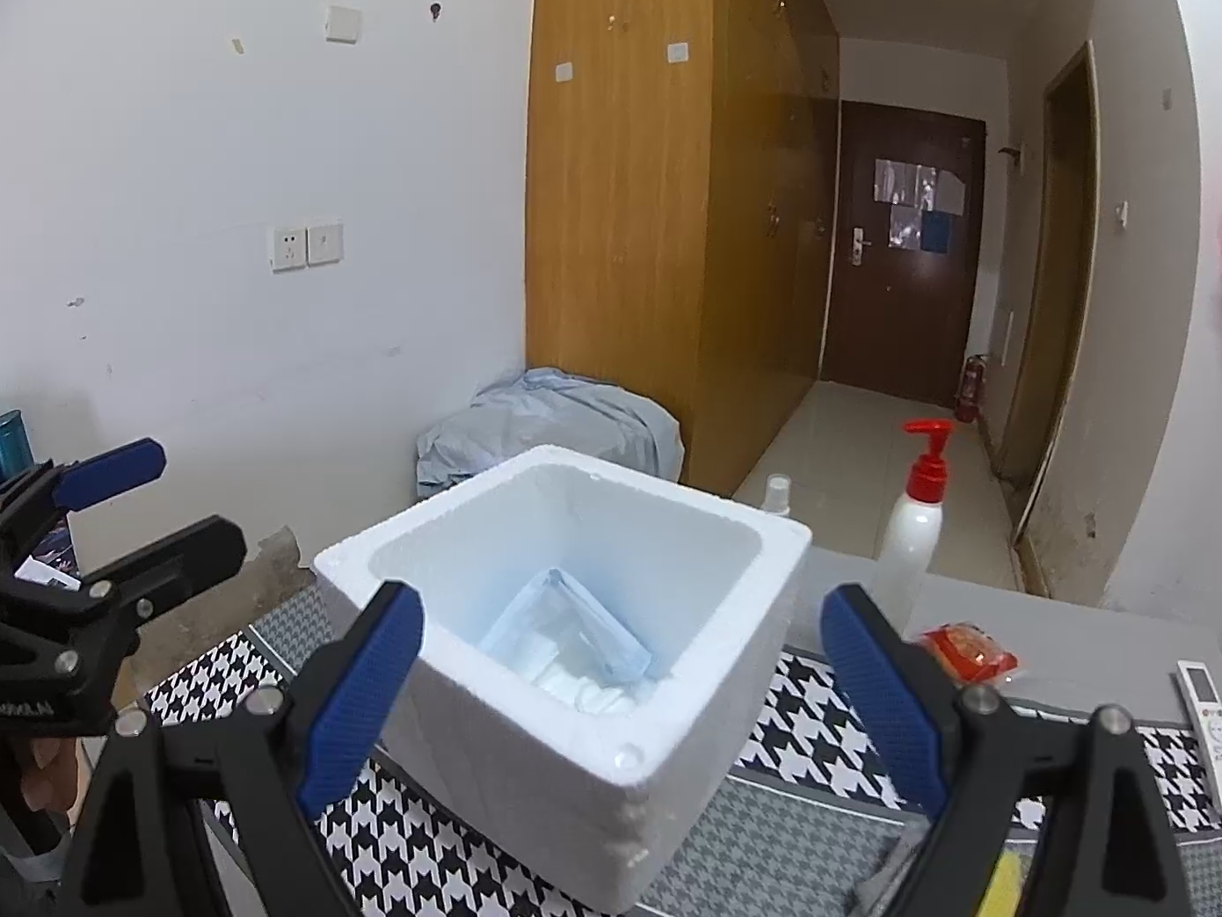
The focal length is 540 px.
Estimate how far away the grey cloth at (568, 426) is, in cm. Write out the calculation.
Real span: about 69.0 cm
Edge pixels: (419, 437), (675, 419)
Apparent span = sqrt((675 - 419)^2 + (437 - 419)^2) = 257 px
Distance from the camera = focal length * real span / apparent span = 540 * 69.0 / 257 = 145.0 cm
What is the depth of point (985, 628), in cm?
38.3
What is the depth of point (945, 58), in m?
2.451
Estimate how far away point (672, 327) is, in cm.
144.0
